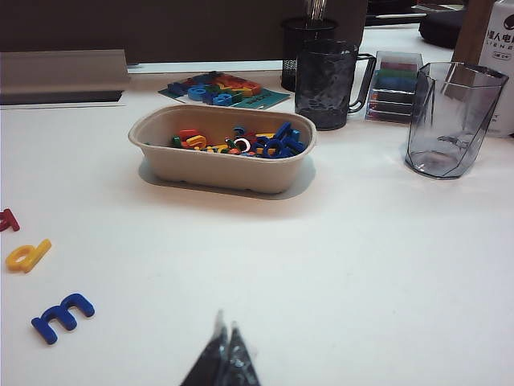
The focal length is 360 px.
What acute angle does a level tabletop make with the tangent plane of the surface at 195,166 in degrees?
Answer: 75
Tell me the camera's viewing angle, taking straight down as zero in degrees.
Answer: 55
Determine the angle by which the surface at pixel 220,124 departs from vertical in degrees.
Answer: 16
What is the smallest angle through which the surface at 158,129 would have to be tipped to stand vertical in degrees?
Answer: 16
